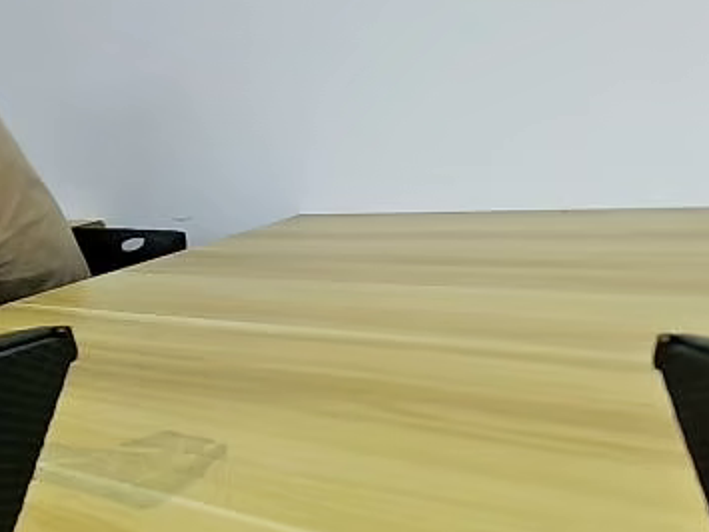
ok so point (2,411) and point (534,463), which one is further away from the camera in this shot
=> Point (534,463)
What's the camera's distance to point (152,25)?
=> 88.8 cm
Farther one, point (340,91) or point (218,207)?
=> Point (218,207)
How far is point (152,25) away from point (534,463)?
=> 85.2 cm
Is point (536,345) at less than 60 cm from the camera? Yes or no?
=> Yes
Compute the depth of point (342,39) in camera coordinates.
=> 77.7 cm
Using depth, how far is point (536,345) from point (342,39)?
=> 54.2 cm
